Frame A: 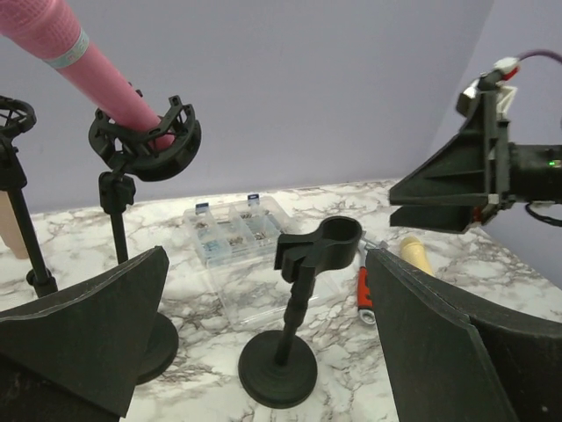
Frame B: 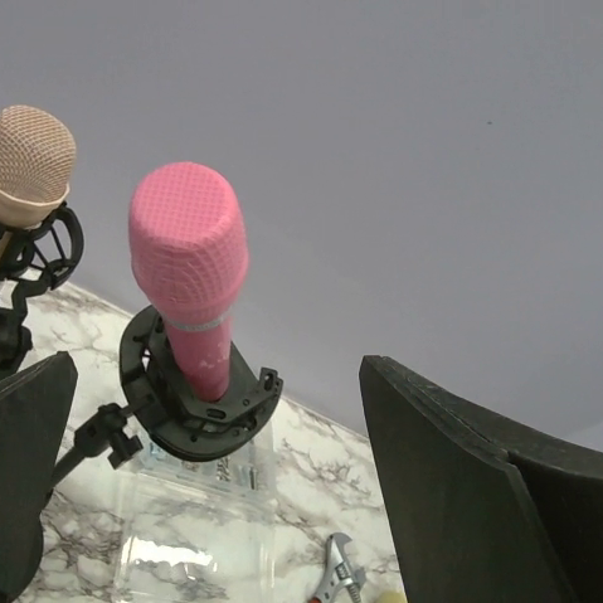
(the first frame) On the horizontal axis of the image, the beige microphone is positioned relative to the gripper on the left.
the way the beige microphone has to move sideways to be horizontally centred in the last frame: right.
